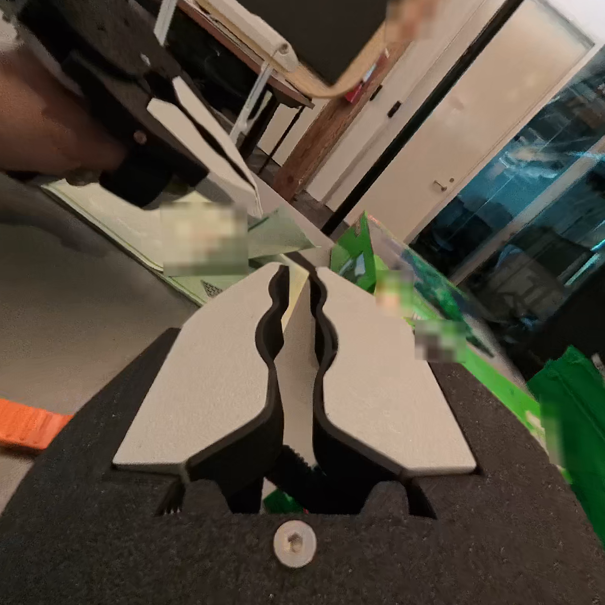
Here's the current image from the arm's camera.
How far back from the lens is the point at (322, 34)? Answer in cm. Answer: About 37.6 cm from the camera.
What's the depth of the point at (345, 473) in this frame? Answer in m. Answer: 0.073 m.
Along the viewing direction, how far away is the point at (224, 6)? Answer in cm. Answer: Depth: 37.0 cm.
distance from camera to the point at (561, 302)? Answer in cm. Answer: It's about 318.2 cm away.
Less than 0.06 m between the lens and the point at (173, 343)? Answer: No
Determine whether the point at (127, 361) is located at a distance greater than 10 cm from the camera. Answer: Yes
